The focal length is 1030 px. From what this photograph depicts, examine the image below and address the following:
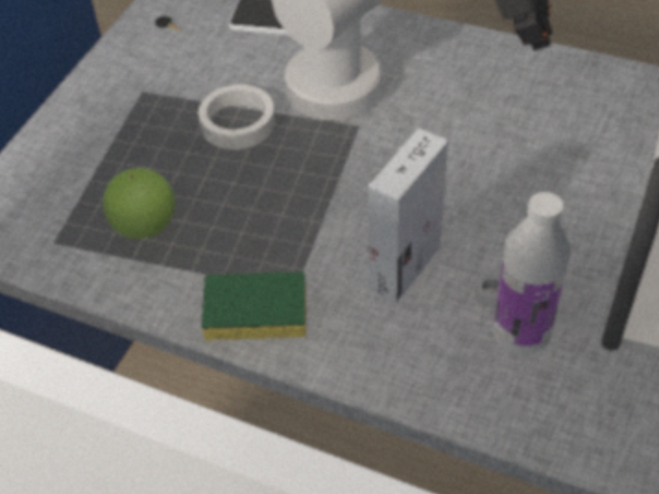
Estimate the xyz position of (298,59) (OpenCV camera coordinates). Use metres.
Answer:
(-0.042, -0.244, 1.358)

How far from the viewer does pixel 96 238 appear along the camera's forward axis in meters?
1.21

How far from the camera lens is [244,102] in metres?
1.36

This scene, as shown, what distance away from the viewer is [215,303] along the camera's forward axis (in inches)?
43.59

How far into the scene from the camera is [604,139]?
50.79 inches

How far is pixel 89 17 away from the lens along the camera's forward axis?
5.721ft

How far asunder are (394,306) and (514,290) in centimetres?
16.1

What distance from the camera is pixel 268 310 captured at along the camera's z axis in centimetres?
109.8

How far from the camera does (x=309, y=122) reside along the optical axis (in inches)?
52.37

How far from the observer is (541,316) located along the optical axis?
103.4 cm

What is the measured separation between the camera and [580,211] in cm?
121.3

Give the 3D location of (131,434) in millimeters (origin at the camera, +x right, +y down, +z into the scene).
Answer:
(-75, 71, 383)

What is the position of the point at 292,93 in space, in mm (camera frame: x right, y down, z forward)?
(-48, -197, 1328)
